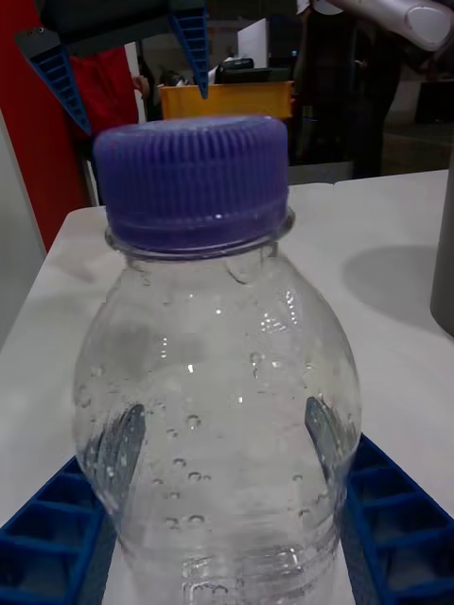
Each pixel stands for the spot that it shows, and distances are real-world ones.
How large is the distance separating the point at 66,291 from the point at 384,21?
1078mm

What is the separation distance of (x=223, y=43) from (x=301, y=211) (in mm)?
4080

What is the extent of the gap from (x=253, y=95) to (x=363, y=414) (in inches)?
49.47

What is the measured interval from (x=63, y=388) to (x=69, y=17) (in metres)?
0.323

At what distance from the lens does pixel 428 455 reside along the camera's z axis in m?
0.235

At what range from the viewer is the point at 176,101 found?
47.78 inches

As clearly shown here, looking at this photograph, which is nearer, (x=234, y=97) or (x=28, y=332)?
(x=28, y=332)

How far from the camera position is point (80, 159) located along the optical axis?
1.823 metres

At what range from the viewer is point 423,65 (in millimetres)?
1003

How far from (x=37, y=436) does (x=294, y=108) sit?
140.4 centimetres

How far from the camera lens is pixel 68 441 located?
258mm

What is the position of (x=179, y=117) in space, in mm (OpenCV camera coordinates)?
(-147, -628, 1235)

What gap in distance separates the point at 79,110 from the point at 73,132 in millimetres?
1617

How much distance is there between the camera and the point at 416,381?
29.4cm

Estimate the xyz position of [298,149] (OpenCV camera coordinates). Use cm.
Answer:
(28.3, -58.6, 139.3)

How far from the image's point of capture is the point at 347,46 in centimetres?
123.4

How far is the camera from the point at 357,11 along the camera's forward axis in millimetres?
995

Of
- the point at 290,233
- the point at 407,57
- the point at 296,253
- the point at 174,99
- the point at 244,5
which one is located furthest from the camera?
the point at 244,5

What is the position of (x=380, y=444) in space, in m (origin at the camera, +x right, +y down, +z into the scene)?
(0.104, 0.092, 0.244)

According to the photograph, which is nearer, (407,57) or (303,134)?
(407,57)

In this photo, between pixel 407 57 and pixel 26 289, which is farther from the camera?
pixel 407 57

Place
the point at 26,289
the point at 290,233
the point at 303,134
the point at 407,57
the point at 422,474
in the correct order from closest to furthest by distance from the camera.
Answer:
the point at 422,474 → the point at 290,233 → the point at 26,289 → the point at 407,57 → the point at 303,134

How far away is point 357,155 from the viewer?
4.702 feet
